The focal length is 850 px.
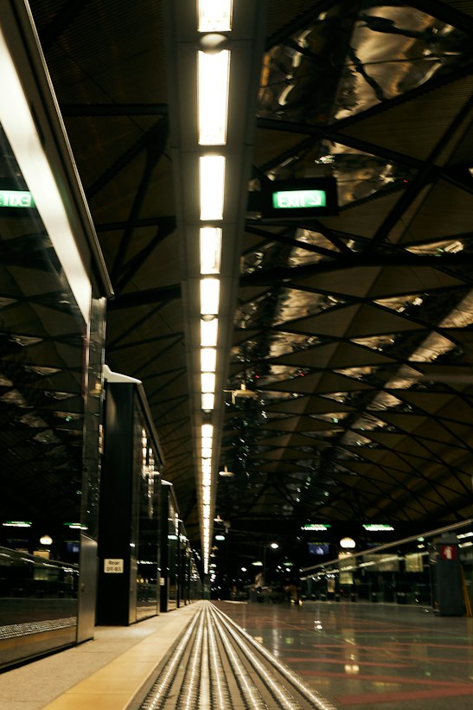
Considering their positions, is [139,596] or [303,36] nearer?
[303,36]

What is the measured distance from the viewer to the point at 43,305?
20.4 feet

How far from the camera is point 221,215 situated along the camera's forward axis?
499 inches

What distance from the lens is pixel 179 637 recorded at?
9.27m

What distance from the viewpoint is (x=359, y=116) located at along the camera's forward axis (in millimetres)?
14030

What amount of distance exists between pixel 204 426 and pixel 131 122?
1688 centimetres

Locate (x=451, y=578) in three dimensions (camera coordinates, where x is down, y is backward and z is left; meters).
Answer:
(5.77, -23.18, -5.56)

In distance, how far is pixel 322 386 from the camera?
32814 millimetres

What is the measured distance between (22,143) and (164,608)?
23637 millimetres

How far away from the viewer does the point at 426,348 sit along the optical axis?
92.6 feet

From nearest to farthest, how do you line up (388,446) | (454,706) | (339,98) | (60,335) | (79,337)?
(454,706), (60,335), (79,337), (339,98), (388,446)

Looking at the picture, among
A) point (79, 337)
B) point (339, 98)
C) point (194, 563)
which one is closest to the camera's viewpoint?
point (79, 337)

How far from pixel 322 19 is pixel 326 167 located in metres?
4.54

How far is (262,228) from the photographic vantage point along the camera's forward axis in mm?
17506

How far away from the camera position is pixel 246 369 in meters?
30.1

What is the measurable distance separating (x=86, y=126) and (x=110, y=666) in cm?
952

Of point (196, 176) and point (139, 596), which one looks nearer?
point (196, 176)

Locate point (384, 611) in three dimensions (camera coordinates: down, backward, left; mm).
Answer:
(7807, -27123, -4470)

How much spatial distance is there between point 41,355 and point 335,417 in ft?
107

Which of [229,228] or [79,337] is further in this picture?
[229,228]

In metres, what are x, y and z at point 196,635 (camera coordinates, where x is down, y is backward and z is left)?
(3.14, -9.82, 0.46)

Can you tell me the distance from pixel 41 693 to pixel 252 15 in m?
6.36

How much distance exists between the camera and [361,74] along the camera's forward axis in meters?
13.1
